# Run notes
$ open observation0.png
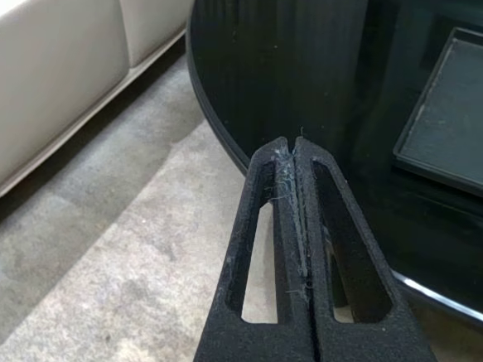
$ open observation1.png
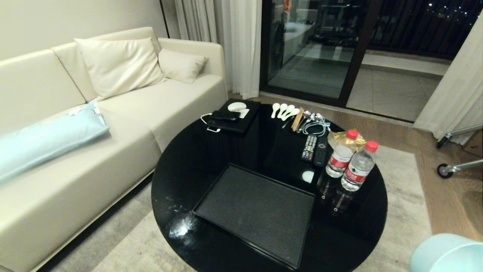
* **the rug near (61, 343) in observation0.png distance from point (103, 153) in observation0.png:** 43.4 centimetres
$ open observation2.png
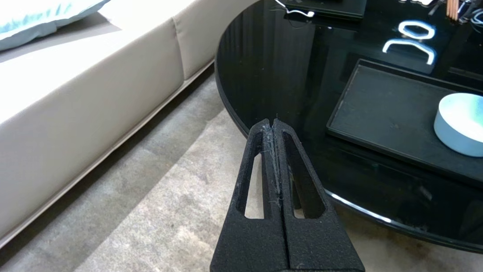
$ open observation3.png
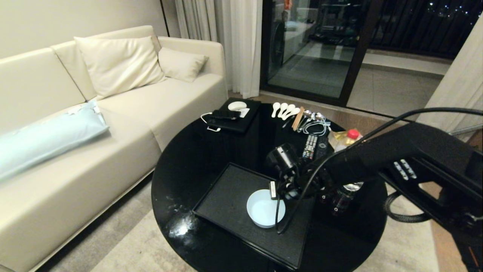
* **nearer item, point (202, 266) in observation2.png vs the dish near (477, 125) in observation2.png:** the dish near (477, 125) in observation2.png
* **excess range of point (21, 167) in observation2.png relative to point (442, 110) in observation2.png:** 18.0 centimetres
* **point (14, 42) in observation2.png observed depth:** 75.0 centimetres
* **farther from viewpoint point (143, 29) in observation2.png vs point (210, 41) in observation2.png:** point (210, 41) in observation2.png
